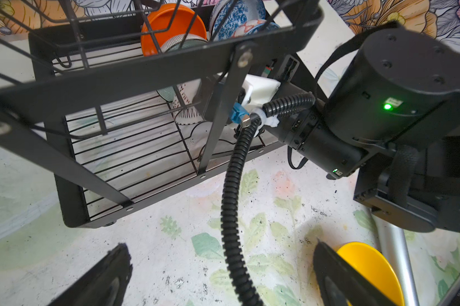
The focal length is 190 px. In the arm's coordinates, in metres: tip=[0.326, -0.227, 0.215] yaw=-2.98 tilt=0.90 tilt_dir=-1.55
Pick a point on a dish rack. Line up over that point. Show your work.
Dish rack: pixel (122, 157)
Where the gripper would land: (196, 245)
Gap right in the picture: about -0.123 m
Gap up in the picture: about 0.118 m
Picture right, in the arm's axes = (cos(yaw), sin(yaw)) = (cos(-2.98), sin(-2.98)) = (-0.987, -0.161)
Picture up, in the arm's axes = (-sin(yaw), cos(yaw)) = (0.161, -0.987)
Move = gap right * picture right + gap up * picture up = -0.123 * (-0.987, -0.161) + 0.118 * (0.161, -0.987) = (0.140, -0.097) m
Goal = tip + move = (0.326, -0.227) + (0.140, -0.097) = (0.466, -0.324) m
Length of the move = sqrt(0.140^2 + (-0.097)^2) = 0.170 m
Lined up to begin with (within 0.02 m)? 0.170 >= 0.02, so no
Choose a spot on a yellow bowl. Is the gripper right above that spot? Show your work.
Yellow bowl: pixel (360, 254)
Where the gripper would land: (196, 245)
Gap right in the picture: about 0.236 m
Gap up in the picture: about -0.013 m
Picture right, in the arm's axes = (cos(yaw), sin(yaw)) = (cos(-2.98), sin(-2.98)) = (-0.987, -0.161)
Picture up, in the arm's axes = (-sin(yaw), cos(yaw)) = (0.161, -0.987)
Move = gap right * picture right + gap up * picture up = 0.236 * (-0.987, -0.161) + (-0.013) * (0.161, -0.987) = (-0.235, -0.025) m
Goal = tip + move = (0.326, -0.227) + (-0.235, -0.025) = (0.091, -0.252) m
Length of the move = sqrt((-0.235)^2 + (-0.025)^2) = 0.236 m
Lined up (within 0.02 m)? 0.236 >= 0.02, so no
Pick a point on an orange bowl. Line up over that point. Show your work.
Orange bowl: pixel (159, 17)
Where the gripper would land: (196, 245)
Gap right in the picture: about -0.076 m
Gap up in the picture: about 0.288 m
Picture right, in the arm's axes = (cos(yaw), sin(yaw)) = (cos(-2.98), sin(-2.98)) = (-0.987, -0.161)
Picture up, in the arm's axes = (-sin(yaw), cos(yaw)) = (0.161, -0.987)
Move = gap right * picture right + gap up * picture up = -0.076 * (-0.987, -0.161) + 0.288 * (0.161, -0.987) = (0.121, -0.272) m
Goal = tip + move = (0.326, -0.227) + (0.121, -0.272) = (0.447, -0.499) m
Length of the move = sqrt(0.121^2 + (-0.272)^2) = 0.298 m
Lined up to begin with (within 0.02 m)? 0.298 >= 0.02, so no
